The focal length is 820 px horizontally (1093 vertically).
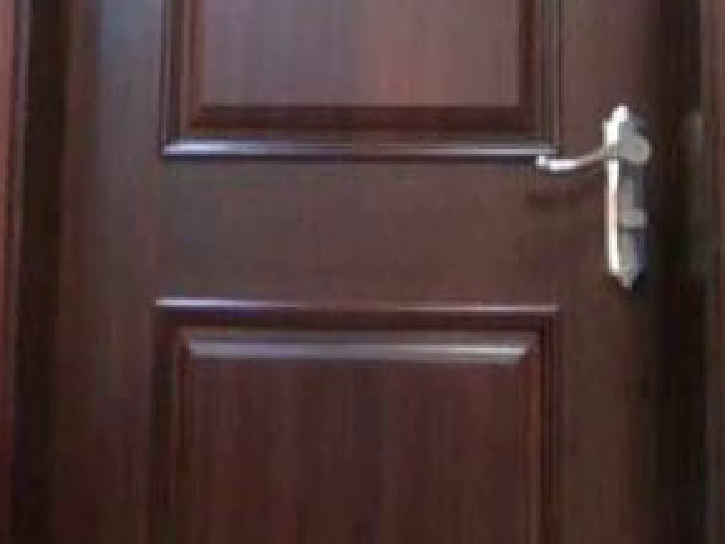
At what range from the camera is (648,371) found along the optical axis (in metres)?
0.91

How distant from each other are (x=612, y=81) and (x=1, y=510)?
73.9 centimetres

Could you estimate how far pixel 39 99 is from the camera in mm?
875

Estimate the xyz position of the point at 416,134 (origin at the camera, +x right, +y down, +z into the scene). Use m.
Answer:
(0.061, -0.114, 0.942)

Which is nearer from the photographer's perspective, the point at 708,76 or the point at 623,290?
the point at 708,76

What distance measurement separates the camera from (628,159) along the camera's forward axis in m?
0.91

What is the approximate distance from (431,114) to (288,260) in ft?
0.67

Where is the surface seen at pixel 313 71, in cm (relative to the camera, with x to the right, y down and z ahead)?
(-5.6, -17.0, 95.2)

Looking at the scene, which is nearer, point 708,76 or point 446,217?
point 708,76

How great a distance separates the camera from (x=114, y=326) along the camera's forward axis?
91.1 cm

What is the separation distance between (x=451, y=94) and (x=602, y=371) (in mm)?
286

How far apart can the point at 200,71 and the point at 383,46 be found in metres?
0.21

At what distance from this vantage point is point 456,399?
2.971 ft

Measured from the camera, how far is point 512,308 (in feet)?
3.01

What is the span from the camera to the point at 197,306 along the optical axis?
0.92 meters

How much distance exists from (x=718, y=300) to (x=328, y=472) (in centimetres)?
41.5

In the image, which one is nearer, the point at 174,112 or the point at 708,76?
the point at 708,76

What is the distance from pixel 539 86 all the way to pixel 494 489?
1.121ft

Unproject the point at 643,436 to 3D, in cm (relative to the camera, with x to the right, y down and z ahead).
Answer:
(30.5, 13.6, 90.0)

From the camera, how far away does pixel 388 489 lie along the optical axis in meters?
0.89

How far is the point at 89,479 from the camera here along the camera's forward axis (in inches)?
34.99
